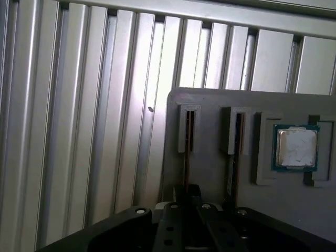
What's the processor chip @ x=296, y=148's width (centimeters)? 3.4
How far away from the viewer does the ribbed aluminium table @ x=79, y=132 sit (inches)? 6.8
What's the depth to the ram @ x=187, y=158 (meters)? 0.166
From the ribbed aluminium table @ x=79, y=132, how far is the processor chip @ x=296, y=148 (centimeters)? 17.5
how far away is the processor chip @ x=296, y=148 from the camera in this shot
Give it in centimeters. 16.0
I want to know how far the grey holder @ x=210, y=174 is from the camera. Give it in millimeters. 171
